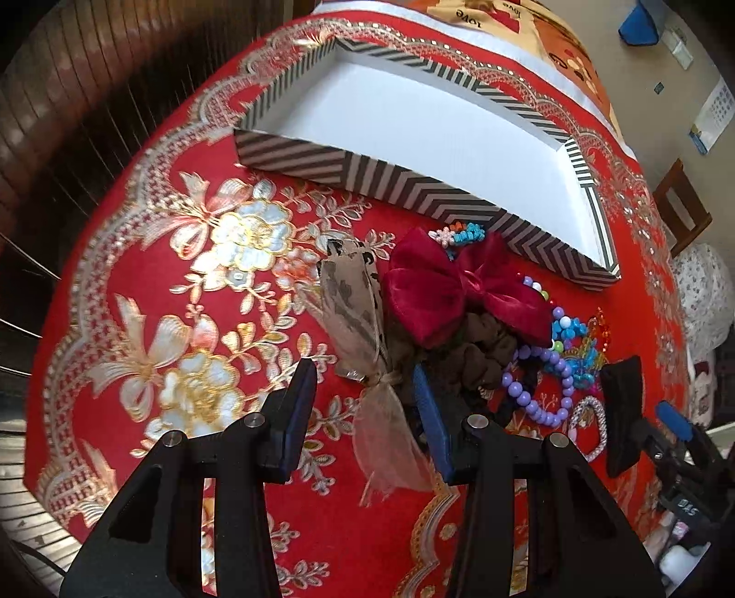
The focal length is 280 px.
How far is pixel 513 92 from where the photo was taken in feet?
0.961

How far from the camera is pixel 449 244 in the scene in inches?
6.79

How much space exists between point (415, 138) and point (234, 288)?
0.195 metres

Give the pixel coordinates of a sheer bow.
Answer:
[386,442]

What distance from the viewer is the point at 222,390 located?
132mm

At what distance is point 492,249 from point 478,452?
12.8cm

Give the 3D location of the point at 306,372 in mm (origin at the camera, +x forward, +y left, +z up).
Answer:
(106, 22, -27)

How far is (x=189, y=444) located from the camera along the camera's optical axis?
6.7 cm

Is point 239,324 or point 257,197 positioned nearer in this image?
point 239,324

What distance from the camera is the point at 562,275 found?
0.647ft

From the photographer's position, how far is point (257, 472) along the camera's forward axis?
6.1 centimetres

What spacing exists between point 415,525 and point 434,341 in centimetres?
11.1

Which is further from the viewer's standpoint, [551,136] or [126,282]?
[551,136]

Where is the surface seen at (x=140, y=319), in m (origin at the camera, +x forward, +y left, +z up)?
(0.133, 0.136, -0.011)

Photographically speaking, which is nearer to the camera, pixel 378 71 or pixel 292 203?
pixel 292 203

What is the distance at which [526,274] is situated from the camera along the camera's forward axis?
0.193 meters

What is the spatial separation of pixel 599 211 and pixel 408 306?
0.259m

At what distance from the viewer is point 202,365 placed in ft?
0.440
